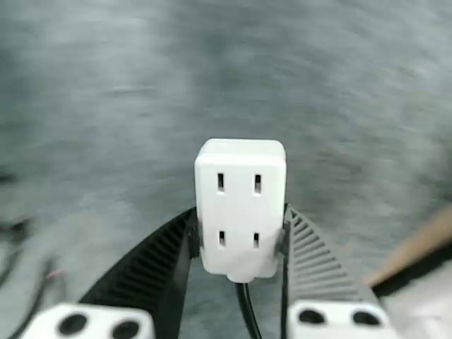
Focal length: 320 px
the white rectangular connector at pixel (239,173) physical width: 3.1 centimetres
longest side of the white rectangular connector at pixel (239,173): 5.8 centimetres
